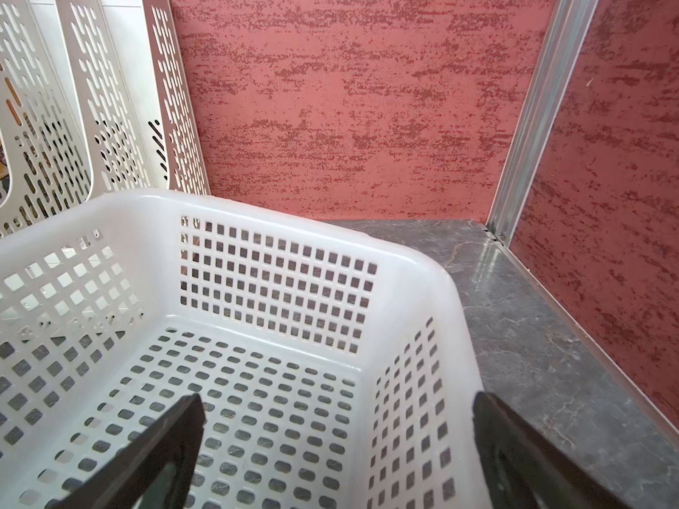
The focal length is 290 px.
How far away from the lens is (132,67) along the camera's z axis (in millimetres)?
360

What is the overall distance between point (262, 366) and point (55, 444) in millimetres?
132

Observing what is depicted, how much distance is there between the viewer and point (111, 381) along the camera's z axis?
0.706 feet

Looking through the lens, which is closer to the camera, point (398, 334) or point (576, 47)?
point (398, 334)

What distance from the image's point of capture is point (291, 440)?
200 mm

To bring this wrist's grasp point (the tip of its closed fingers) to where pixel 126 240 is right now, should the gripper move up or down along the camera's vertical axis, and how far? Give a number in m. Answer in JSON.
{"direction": "up", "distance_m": 0.060}

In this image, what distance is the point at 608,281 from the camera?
334 mm

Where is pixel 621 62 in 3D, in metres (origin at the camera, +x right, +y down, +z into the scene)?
(0.304, -0.193, 0.310)

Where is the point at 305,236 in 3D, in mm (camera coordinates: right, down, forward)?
(-26, -13, 213)

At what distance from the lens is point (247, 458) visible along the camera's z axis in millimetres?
184

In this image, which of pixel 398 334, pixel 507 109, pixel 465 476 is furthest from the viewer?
pixel 507 109

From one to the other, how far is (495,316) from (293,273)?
0.741ft

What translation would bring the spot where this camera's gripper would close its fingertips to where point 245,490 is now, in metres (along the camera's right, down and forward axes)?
(-0.054, 0.081, 0.074)

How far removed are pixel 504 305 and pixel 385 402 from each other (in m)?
0.208

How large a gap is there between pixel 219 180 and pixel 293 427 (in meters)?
0.374

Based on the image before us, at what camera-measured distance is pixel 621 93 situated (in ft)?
1.027

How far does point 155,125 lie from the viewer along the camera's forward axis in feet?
1.309

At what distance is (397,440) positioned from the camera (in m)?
0.153

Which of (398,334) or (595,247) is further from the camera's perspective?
(595,247)

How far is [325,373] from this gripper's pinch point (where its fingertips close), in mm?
160

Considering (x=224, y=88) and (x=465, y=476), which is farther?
(x=224, y=88)

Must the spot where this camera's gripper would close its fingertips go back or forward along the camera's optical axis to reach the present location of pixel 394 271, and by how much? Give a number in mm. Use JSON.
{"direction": "forward", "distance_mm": 115}

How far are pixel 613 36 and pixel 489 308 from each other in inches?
12.26

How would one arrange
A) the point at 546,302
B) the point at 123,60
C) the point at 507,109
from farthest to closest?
1. the point at 507,109
2. the point at 123,60
3. the point at 546,302

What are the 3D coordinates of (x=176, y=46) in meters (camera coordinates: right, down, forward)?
(-0.206, -0.245, 0.350)

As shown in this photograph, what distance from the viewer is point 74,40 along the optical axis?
0.290 meters

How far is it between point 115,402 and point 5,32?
39.5cm
